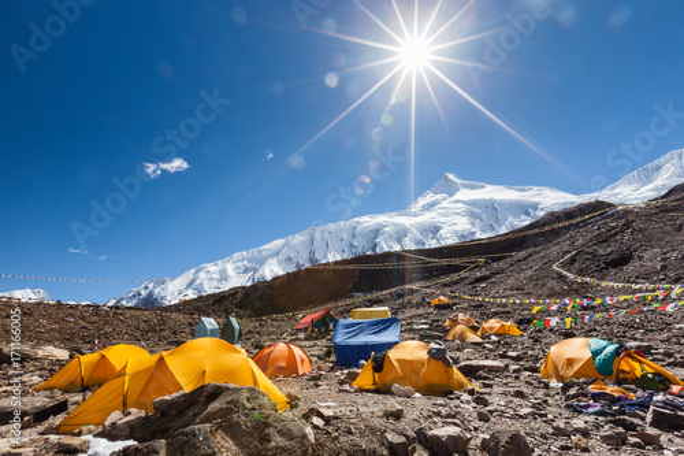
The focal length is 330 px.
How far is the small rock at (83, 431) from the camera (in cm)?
541.4
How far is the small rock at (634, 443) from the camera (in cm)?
527.0
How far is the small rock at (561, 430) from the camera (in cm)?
569.1
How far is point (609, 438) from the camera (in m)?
5.363
